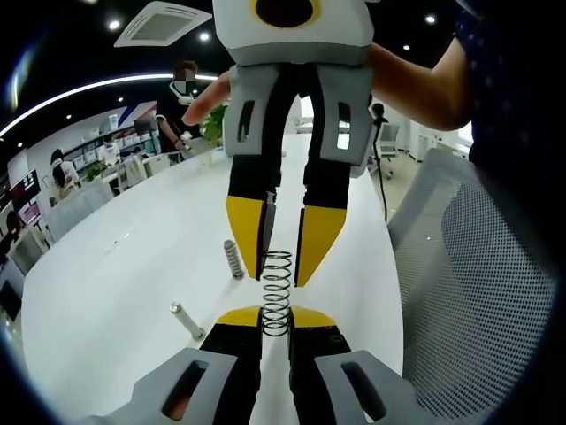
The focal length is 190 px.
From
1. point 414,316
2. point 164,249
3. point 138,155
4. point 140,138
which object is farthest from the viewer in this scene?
point 140,138

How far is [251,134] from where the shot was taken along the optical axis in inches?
3.56

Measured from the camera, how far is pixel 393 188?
2561mm

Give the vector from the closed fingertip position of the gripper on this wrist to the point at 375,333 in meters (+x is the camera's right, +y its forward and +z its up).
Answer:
(0.093, 0.030, -0.058)

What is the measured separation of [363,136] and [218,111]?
2.503ft

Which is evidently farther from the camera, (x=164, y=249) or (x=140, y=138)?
(x=140, y=138)

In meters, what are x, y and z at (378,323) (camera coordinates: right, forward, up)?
(0.104, 0.154, -0.111)

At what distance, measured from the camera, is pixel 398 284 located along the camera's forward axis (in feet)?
0.630

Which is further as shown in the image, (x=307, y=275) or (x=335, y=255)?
(x=335, y=255)

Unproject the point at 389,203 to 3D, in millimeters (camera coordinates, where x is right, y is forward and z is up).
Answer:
(1442, 2169, 202)

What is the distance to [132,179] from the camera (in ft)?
6.348

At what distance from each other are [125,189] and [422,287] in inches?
116.86

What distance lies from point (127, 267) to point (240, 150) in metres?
0.337

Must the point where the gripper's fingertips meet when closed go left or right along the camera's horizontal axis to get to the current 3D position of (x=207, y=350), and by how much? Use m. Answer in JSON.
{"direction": "left", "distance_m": 0.033}

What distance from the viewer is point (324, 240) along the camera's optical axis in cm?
8.9

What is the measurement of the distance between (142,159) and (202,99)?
2.884 metres

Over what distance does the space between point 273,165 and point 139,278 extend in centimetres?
29.7

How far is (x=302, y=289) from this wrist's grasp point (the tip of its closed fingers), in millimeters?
102

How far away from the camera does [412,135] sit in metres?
3.637

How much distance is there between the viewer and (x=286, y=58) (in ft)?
0.251

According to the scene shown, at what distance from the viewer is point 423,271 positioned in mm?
211

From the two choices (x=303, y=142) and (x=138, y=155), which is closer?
(x=303, y=142)

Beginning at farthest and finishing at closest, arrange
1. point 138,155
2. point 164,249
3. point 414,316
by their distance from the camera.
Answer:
1. point 138,155
2. point 164,249
3. point 414,316

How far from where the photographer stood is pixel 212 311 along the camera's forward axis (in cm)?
19.0

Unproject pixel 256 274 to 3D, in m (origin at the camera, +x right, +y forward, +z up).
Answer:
(-0.013, 0.102, -0.031)

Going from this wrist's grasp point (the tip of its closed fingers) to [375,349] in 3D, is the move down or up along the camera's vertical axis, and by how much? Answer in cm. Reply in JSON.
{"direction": "down", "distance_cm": 6.8}

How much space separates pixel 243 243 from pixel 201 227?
0.298m
